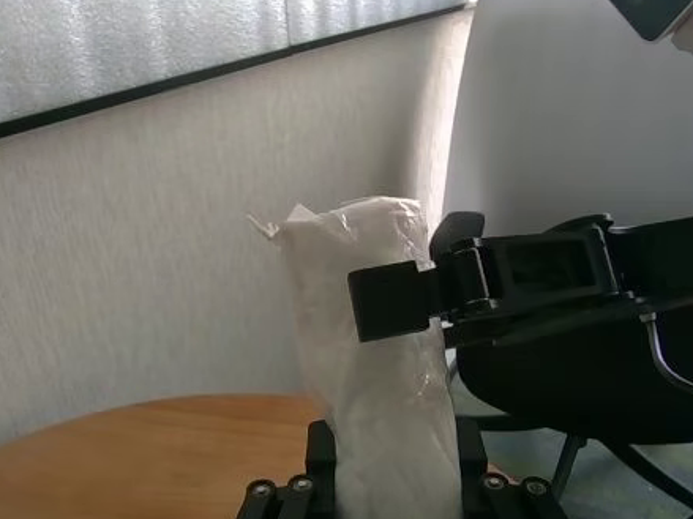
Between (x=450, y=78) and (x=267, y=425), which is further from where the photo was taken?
(x=450, y=78)

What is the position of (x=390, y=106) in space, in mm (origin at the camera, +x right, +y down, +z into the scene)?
(81, -278, 1130)

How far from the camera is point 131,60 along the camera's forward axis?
0.576m

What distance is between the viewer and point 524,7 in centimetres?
123.6

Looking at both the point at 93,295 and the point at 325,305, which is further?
the point at 93,295

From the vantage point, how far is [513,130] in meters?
1.279

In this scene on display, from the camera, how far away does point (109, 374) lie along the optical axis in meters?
0.648

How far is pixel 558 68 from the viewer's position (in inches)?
48.18

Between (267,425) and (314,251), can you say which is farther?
(267,425)

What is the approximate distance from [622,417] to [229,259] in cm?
68.4

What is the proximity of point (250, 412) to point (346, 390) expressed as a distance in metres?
0.391

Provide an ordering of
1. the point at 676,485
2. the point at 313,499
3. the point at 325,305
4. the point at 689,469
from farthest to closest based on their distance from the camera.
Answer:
the point at 689,469, the point at 676,485, the point at 325,305, the point at 313,499

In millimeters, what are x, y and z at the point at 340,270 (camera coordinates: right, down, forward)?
(-2, 3, 181)

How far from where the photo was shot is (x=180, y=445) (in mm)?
500

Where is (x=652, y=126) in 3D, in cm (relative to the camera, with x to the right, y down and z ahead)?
(59.0, -25.5, 118.0)

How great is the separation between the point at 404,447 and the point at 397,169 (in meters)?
1.093

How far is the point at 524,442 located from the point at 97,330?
3.823 ft

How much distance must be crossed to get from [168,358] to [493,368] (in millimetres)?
599

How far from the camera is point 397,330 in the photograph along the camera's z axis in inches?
6.15

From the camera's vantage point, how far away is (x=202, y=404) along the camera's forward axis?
0.545m

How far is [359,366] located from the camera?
6.41 inches

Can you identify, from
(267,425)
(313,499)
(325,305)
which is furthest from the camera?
(267,425)

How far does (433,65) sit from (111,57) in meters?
0.853
